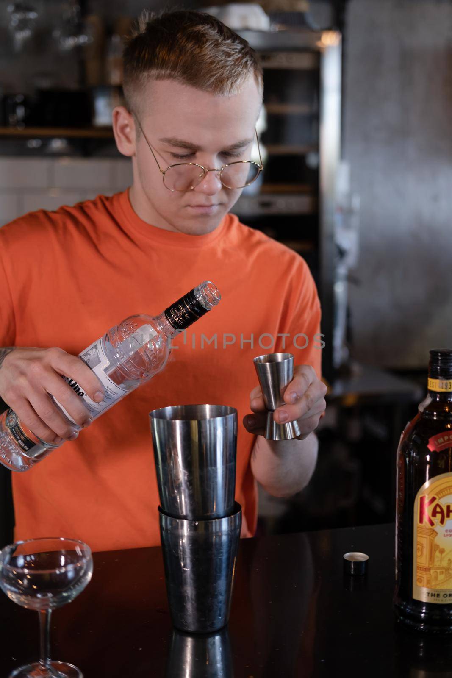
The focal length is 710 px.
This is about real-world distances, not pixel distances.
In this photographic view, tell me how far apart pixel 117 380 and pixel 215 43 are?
23.8 inches

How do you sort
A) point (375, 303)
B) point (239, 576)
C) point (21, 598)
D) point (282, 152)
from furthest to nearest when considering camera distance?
point (375, 303) > point (282, 152) > point (239, 576) > point (21, 598)

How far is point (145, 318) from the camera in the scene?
1121 millimetres

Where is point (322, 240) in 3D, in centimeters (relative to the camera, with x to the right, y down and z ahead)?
(41, -42, 306)

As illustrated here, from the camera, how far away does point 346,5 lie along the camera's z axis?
3.42m

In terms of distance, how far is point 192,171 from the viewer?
1.18 m

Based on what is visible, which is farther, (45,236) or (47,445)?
(45,236)

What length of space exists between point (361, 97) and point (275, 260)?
2.39m

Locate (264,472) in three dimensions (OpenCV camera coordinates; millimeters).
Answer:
(69, 237, 1271)

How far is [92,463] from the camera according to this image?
50.0 inches

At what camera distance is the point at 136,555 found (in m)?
1.06

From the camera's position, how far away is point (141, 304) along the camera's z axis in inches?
51.6

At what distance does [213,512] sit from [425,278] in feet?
10.4

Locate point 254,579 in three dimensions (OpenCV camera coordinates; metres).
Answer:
(0.04, 0.33, 0.99)

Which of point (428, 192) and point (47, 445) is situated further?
point (428, 192)

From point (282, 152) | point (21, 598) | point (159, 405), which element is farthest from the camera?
point (282, 152)

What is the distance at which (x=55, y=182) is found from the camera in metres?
3.19

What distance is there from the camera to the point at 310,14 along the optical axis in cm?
340

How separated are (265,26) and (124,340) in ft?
7.43

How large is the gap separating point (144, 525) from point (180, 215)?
0.55 m

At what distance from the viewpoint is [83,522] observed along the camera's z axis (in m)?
1.26

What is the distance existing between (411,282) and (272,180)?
99 centimetres
